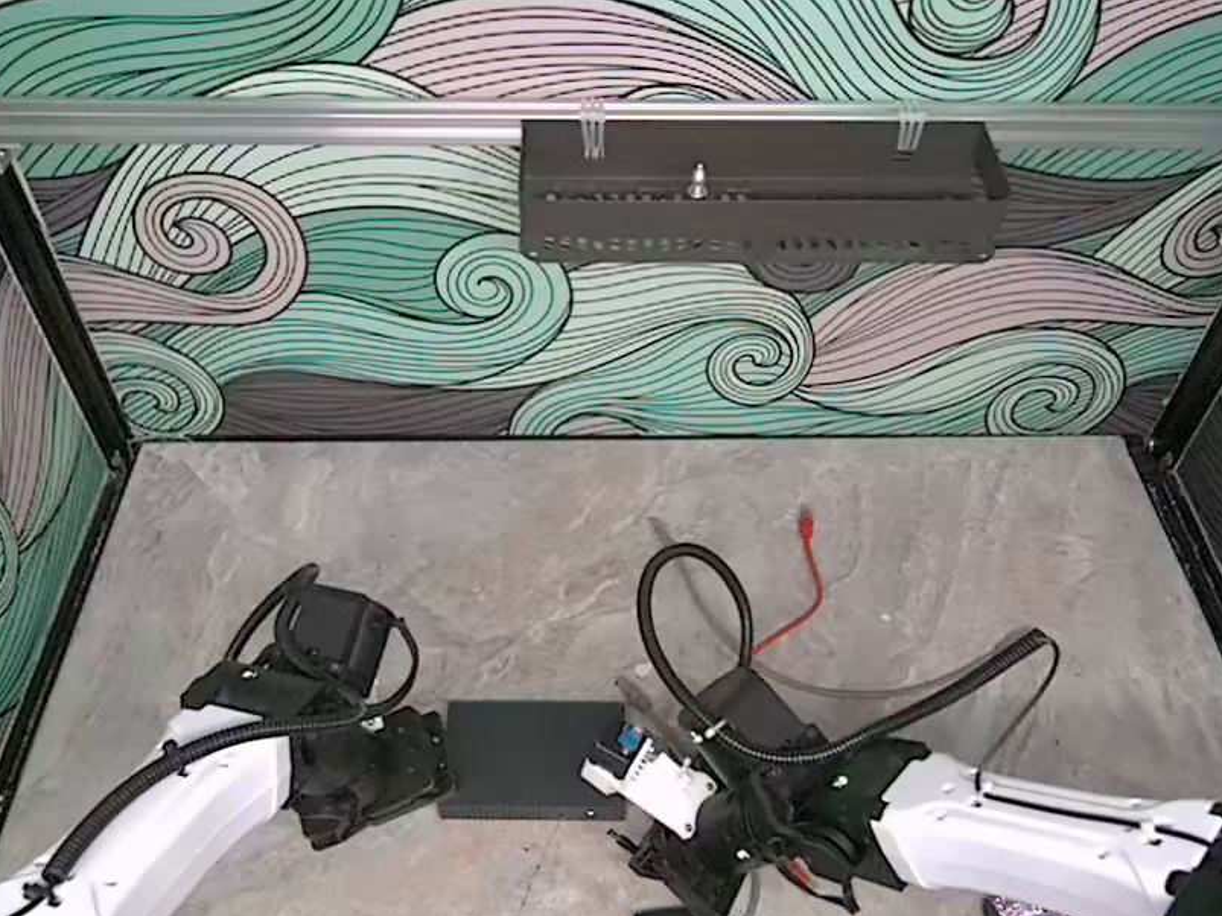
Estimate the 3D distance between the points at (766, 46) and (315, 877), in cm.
80.1
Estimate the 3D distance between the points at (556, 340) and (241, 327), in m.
0.333
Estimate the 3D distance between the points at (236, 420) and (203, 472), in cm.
9.0
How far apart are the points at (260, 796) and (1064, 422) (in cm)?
104.1
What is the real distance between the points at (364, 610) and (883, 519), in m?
0.651
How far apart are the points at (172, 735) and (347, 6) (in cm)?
64.8
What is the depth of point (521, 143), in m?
0.941
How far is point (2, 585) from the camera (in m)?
1.053
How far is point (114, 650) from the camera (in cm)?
106.8
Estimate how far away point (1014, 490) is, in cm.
121.3
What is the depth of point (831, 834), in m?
0.646
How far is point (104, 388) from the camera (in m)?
1.219
